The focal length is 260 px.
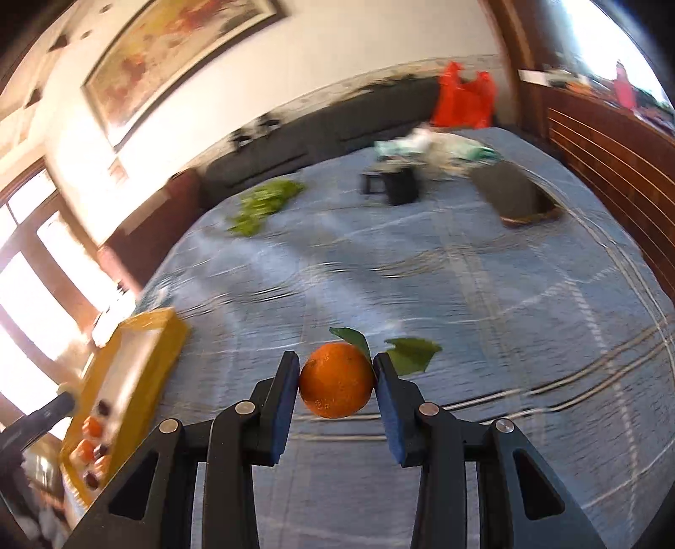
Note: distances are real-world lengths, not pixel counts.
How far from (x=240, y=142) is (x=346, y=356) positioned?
5.797ft

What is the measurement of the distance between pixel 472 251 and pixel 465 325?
81 millimetres

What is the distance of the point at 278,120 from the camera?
1.343 metres

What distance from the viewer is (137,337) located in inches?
14.67

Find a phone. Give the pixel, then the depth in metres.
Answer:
(517, 197), 0.226 metres

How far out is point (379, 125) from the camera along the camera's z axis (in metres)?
1.149

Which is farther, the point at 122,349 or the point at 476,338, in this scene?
the point at 122,349

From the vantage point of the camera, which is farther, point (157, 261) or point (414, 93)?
point (157, 261)

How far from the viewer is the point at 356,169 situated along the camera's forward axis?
0.473 m

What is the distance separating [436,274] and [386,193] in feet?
0.518

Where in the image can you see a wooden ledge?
(612,169)

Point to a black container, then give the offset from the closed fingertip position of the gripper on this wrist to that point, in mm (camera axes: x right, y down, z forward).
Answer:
[401, 186], offset (87, -173, 180)

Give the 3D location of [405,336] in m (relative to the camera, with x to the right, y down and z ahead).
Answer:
(0.052, 0.032, 0.180)

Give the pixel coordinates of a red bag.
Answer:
(464, 99)

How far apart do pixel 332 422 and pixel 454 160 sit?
39.3cm

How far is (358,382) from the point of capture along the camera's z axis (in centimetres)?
10.6

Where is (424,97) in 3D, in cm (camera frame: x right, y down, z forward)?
(47.9, -102.6, 102.3)

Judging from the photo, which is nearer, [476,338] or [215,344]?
[476,338]

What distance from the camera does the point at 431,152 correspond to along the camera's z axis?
0.304m

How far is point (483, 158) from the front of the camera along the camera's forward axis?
32.4 centimetres

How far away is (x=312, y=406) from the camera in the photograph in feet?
0.358
